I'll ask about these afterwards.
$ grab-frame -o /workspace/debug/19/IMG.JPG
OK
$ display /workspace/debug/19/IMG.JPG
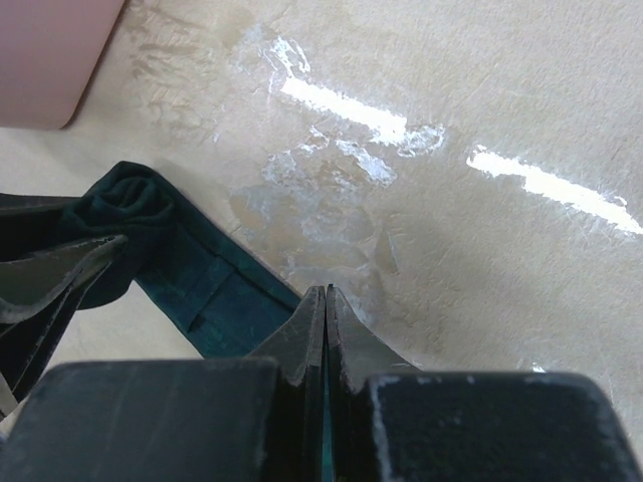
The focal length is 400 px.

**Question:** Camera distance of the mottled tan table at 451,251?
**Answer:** 17.8cm

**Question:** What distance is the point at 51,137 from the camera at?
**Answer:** 26.3cm

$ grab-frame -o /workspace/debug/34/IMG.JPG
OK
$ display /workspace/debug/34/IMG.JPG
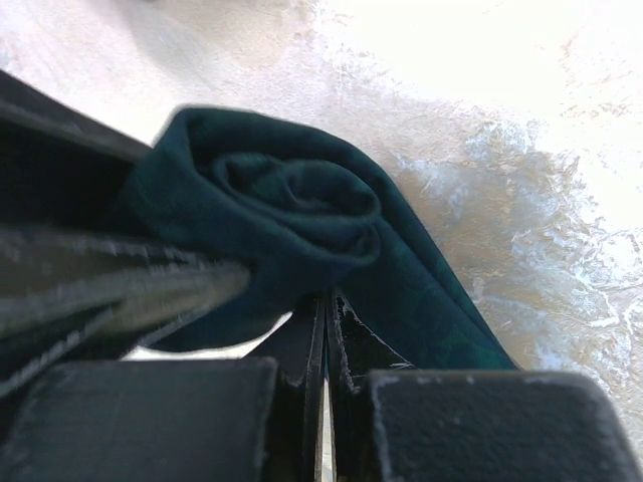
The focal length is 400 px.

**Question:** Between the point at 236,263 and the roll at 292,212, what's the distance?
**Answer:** 1.8cm

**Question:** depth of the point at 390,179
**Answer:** 13.9cm

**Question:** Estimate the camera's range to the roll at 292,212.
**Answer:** 9.7cm

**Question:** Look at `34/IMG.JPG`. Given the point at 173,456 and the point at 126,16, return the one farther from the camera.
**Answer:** the point at 126,16

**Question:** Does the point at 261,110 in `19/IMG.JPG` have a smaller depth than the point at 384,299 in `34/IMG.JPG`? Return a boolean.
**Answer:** false

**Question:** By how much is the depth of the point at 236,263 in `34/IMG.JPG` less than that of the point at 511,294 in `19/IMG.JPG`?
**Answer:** 7.9cm

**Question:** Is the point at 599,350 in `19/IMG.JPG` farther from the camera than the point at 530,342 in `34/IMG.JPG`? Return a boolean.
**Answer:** true

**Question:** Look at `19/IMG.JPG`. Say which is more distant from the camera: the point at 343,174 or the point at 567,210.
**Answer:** the point at 343,174

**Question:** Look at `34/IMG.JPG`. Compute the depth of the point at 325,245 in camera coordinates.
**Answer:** 10.4cm

